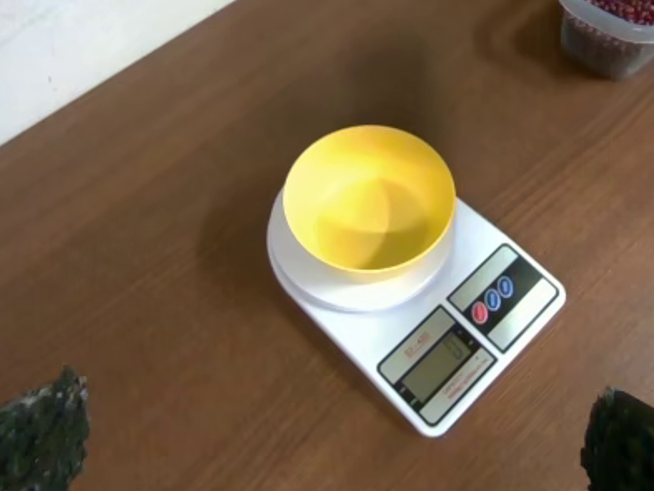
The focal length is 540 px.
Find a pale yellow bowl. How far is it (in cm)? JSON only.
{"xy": [368, 195], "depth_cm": 42.5}
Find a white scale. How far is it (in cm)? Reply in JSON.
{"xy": [431, 330], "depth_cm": 38.8}
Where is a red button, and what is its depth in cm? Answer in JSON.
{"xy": [480, 312], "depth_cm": 39.5}
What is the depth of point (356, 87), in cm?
54.3
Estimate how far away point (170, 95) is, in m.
0.554
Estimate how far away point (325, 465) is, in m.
0.368
